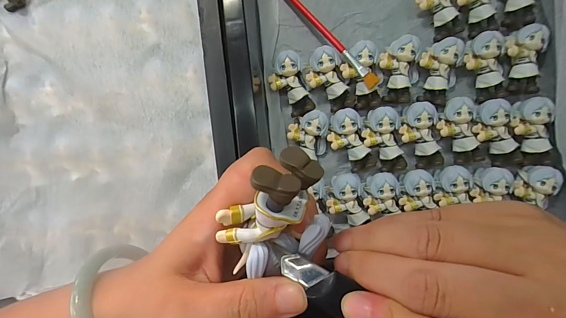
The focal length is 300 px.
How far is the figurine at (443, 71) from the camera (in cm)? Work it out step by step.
Edges: (453, 36), (432, 103)
True span ≈ 6.7 cm
Span in the image = √((453 − 432)² + (103 − 36)²) = 70 px
Depth = focal length × true span / span in the image = 300 × 6.7 / 70 = 28.7 cm
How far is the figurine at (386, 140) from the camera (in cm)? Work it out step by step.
Edges: (378, 107), (388, 172)
True span ≈ 6.4 cm
Span in the image = √((388 − 378)² + (172 − 107)²) = 66 px
Depth = focal length × true span / span in the image = 300 × 6.4 / 66 = 29.1 cm
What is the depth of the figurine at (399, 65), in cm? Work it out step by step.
Edges: (402, 35), (398, 104)
True span ≈ 6.7 cm
Span in the image = √((402 − 398)² + (104 − 35)²) = 69 px
Depth = focal length × true span / span in the image = 300 × 6.7 / 69 = 29.1 cm
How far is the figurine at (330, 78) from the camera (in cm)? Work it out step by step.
Edges: (315, 49), (337, 110)
True span ≈ 6.5 cm
Span in the image = √((337 − 315)² + (110 − 49)²) = 65 px
Depth = focal length × true span / span in the image = 300 × 6.5 / 65 = 30.0 cm
